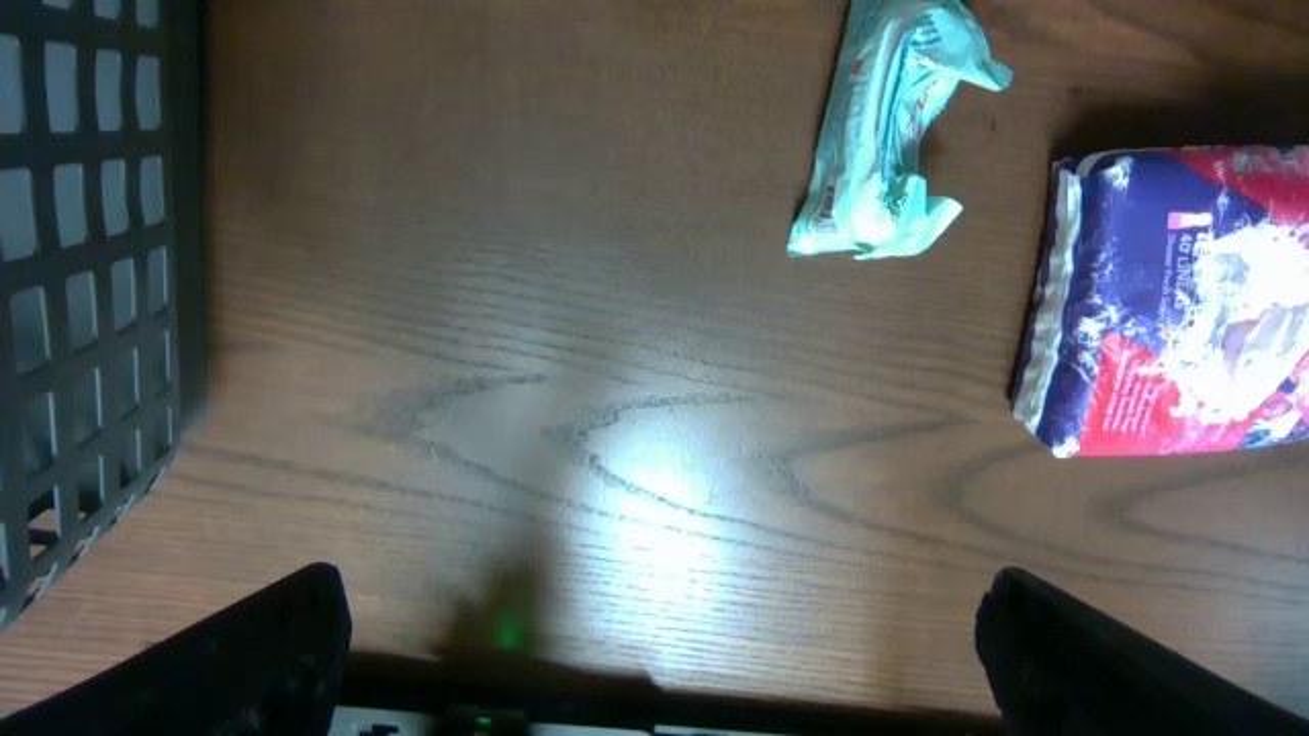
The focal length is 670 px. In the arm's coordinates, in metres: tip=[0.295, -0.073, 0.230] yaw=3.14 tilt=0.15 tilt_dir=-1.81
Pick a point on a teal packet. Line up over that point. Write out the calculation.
Teal packet: at (915, 50)
Spot straight below the gripper: (642, 287)
Error right in the image ≈ 0.102 m
Error up in the image ≈ 0.100 m
Image right, in the arm's axes = (cos(yaw), sin(yaw)) = (cos(3.14), sin(3.14)) = (-1.000, 0.002)
Image up, in the arm's axes = (-sin(yaw), cos(yaw)) = (-0.002, -1.000)
Move = error right * image right + error up * image up = 0.102 * (-1.000, 0.002) + 0.100 * (-0.002, -1.000) = (-0.102, -0.100) m
Target = tip + move = (0.295, -0.073) + (-0.102, -0.100) = (0.193, -0.173) m
Length of the move = sqrt((-0.102)^2 + (-0.100)^2) = 0.143 m
Lined up already (within 0.02 m)? 0.143 >= 0.02, so no
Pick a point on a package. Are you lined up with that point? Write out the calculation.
Package: at (1160, 371)
Spot straight below the gripper: (642, 287)
Error right in the image ≈ 0.224 m
Error up in the image ≈ -0.026 m
Image right, in the arm's axes = (cos(yaw), sin(yaw)) = (cos(3.14), sin(3.14)) = (-1.000, 0.002)
Image up, in the arm's axes = (-sin(yaw), cos(yaw)) = (-0.002, -1.000)
Move = error right * image right + error up * image up = 0.224 * (-1.000, 0.002) + (-0.026) * (-0.002, -1.000) = (-0.224, 0.026) m
Target = tip + move = (0.295, -0.073) + (-0.224, 0.026) = (0.071, -0.047) m
Length of the move = sqrt((-0.224)^2 + 0.026^2) = 0.226 m
Lined up (within 0.02 m)? 0.226 >= 0.02, so no
